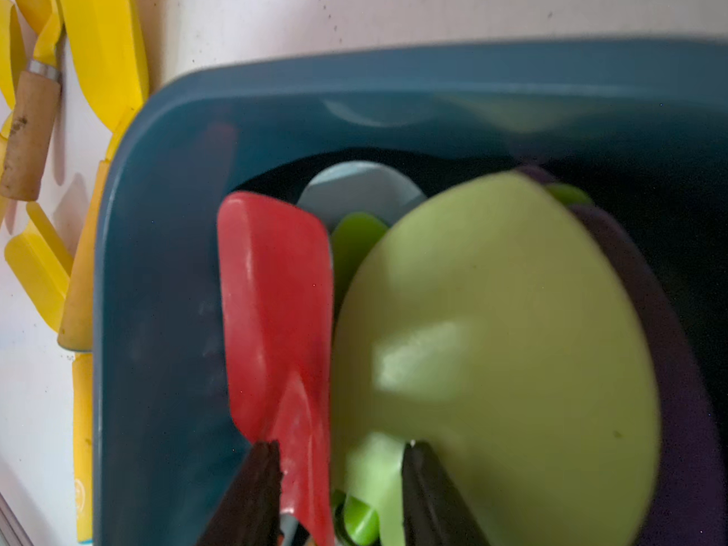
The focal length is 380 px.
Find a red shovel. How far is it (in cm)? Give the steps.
Position in the image: (271, 239)
Edge pixels: (271, 198), (291, 514)
Apparent size = √((291 − 271)² + (514 − 198)²) = 317 px
True size ≈ 8.7 cm
Distance from the camera = focal length × true size ÷ apparent size = 380 × 8.7 ÷ 317 = 10.4 cm
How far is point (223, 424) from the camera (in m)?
0.157
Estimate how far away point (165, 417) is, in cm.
13.6
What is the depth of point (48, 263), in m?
0.260
